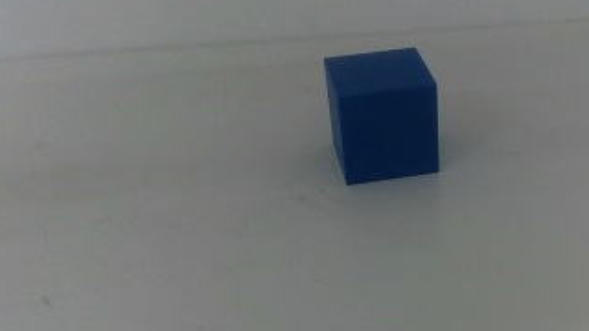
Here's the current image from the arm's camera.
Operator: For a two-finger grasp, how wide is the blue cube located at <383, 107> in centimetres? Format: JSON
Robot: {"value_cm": 5.4}
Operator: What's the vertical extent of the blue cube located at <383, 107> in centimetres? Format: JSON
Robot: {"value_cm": 5.2}
